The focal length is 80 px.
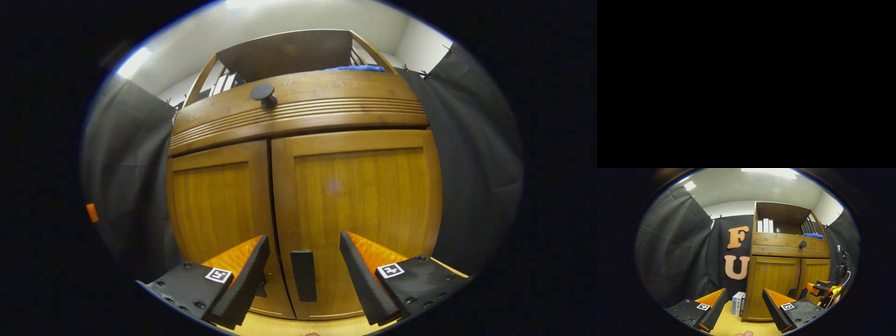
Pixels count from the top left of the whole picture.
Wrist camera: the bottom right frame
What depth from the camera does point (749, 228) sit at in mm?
874

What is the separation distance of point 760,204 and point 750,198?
1464 mm

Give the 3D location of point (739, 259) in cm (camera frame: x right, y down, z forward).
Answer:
(-8.0, 8.3, 83.7)

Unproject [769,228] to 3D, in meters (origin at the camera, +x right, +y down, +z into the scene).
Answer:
(0.172, -0.202, 0.502)

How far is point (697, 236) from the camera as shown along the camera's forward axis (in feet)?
2.365

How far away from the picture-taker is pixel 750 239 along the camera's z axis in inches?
33.05

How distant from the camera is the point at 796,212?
528 mm

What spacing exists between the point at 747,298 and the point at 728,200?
2.422 meters

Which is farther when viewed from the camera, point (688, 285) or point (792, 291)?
point (688, 285)

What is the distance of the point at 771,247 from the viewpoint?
379 mm

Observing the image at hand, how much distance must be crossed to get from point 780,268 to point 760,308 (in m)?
0.297

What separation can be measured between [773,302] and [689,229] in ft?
2.889

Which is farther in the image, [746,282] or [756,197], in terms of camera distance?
[756,197]

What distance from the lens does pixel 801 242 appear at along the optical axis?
0.314 metres

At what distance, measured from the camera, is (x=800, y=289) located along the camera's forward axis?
0.294 m

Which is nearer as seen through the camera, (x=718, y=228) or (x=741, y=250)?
(x=741, y=250)

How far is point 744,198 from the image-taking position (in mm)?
1506
